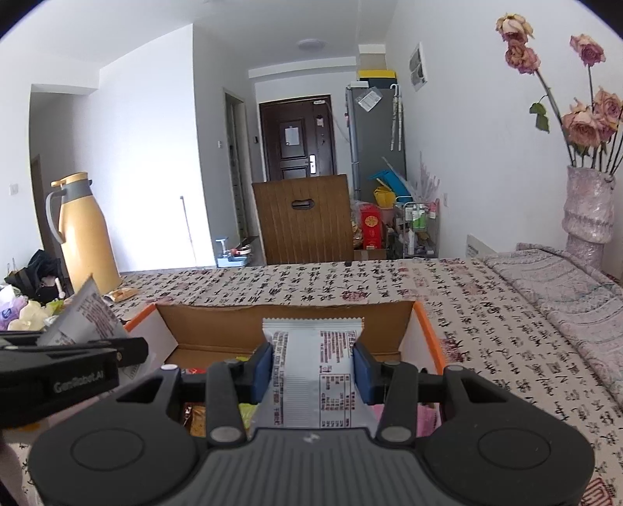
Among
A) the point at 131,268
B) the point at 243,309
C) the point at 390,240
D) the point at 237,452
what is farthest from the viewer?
the point at 131,268

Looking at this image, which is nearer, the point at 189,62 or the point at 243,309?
the point at 243,309

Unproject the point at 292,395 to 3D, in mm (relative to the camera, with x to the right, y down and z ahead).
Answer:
(-9, 51, 122)

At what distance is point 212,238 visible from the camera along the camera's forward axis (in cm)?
273.6

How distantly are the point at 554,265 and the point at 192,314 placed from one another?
66.8 centimetres

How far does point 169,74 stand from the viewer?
80.71 inches

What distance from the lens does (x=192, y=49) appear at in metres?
1.948

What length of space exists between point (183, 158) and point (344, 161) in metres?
2.677

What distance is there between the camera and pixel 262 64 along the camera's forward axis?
3.434 m

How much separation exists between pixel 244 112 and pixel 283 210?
334.1cm

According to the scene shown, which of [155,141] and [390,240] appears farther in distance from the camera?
[155,141]

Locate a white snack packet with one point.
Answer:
(312, 350)

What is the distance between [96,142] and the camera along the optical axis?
2.323 m

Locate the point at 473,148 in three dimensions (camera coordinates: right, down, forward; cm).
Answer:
(78.5, -65.1, 115.4)

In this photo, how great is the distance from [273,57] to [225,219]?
2561mm

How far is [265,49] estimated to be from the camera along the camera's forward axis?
2910 mm

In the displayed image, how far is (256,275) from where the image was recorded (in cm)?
59.8

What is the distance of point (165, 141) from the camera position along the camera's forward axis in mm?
2327
